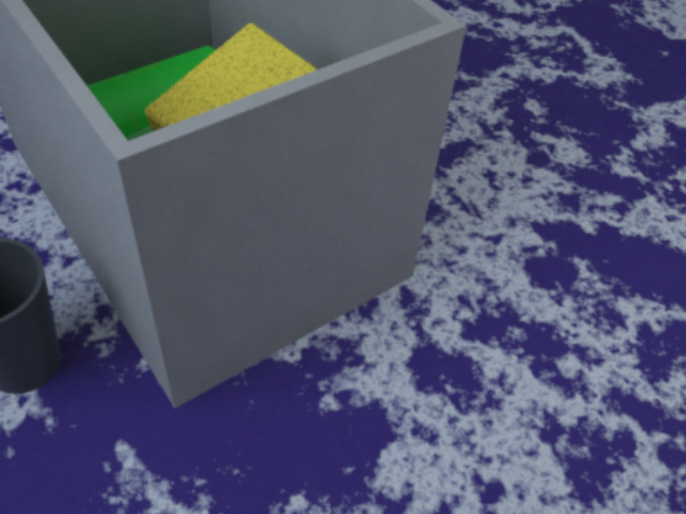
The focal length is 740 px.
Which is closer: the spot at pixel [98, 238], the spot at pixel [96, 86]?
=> The spot at pixel [98, 238].
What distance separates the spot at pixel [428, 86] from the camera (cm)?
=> 40.9cm.
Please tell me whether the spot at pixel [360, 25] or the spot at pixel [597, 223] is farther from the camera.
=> The spot at pixel [597, 223].
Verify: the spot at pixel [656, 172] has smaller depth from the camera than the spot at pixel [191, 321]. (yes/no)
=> No.
